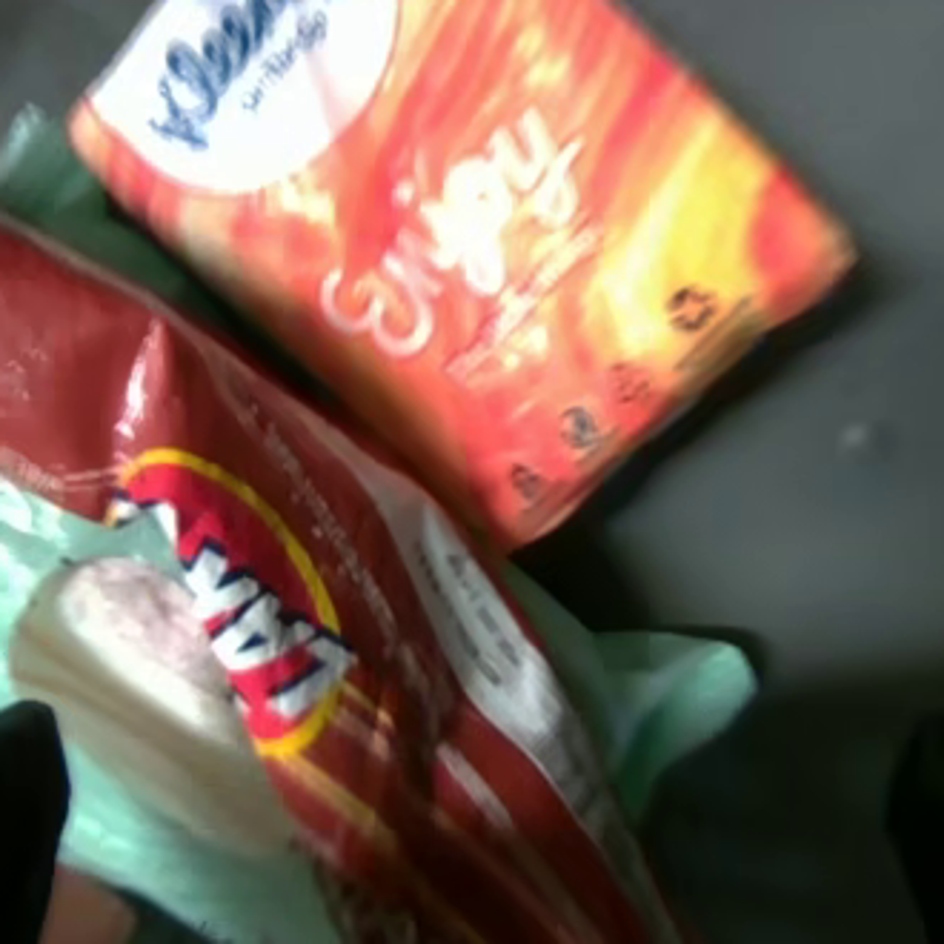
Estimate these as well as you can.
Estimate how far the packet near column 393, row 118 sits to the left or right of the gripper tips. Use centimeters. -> Probably 0.8 centimetres to the left.
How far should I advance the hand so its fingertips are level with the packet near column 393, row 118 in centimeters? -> Roughly 3.4 centimetres.
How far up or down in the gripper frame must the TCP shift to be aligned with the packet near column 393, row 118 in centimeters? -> Estimate: 5.8 centimetres up.
